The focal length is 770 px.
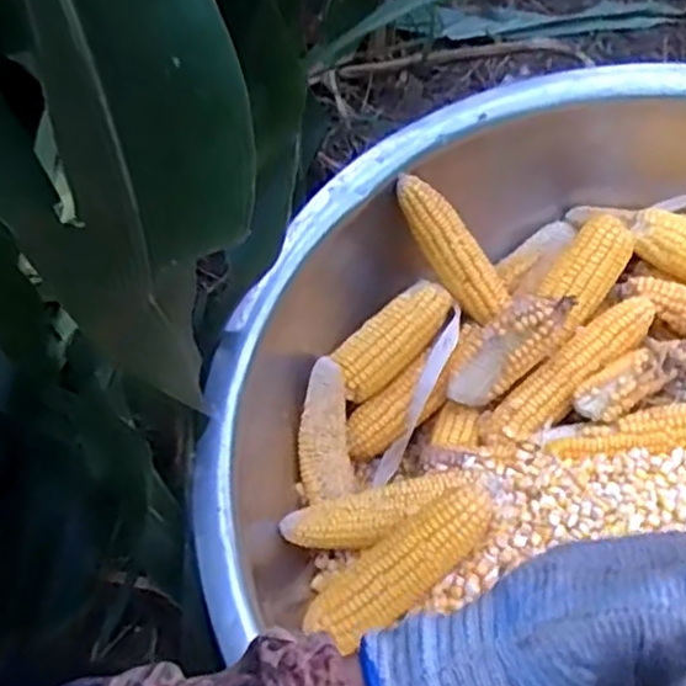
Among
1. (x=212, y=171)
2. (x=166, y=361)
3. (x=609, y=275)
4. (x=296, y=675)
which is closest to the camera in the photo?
(x=296, y=675)

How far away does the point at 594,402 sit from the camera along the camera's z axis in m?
0.609

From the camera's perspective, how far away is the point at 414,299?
678mm

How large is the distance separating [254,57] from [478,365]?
13.01 inches

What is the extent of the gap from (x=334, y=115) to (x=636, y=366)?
51.2cm

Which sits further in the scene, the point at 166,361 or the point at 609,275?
the point at 609,275

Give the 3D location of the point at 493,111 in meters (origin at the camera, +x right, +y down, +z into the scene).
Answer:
(0.133, -0.205, 0.669)

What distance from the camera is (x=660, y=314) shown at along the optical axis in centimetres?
64.9

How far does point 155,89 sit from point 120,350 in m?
0.194

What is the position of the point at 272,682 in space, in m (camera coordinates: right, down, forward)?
(-0.023, 0.112, 0.256)

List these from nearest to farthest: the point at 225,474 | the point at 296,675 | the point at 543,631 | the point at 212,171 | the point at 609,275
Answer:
the point at 543,631
the point at 296,675
the point at 212,171
the point at 225,474
the point at 609,275

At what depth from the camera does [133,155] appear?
0.995ft

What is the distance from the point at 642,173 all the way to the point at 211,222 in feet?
1.810

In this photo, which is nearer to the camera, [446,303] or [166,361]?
[166,361]

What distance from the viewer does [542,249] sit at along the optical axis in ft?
2.401

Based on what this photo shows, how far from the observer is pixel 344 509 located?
0.594 metres

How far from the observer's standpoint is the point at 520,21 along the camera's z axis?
3.415 ft

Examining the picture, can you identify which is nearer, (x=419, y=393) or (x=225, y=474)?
(x=225, y=474)

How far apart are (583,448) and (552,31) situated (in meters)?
0.674

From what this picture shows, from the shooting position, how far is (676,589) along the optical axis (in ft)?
0.744

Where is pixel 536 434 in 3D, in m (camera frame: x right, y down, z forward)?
(0.162, 0.076, 0.632)

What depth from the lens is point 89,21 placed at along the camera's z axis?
0.837ft

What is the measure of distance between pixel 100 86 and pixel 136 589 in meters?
0.501
